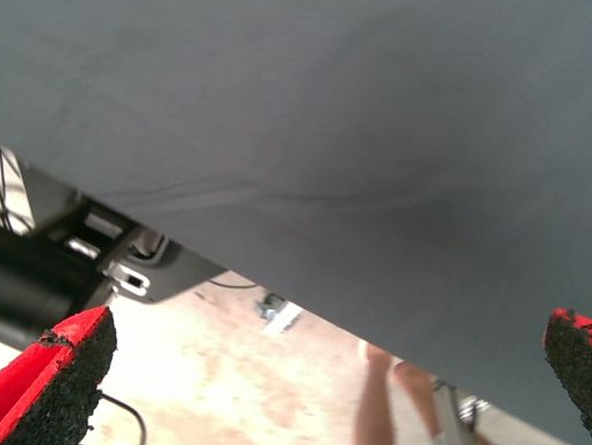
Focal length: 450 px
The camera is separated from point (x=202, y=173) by 0.258 m.
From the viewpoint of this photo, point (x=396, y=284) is 0.285 m away.
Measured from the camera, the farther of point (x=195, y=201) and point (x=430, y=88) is point (x=195, y=201).
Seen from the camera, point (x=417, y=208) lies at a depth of 0.261 m.
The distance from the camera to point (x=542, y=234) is 0.265 m.
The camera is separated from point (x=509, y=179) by 0.250 m.
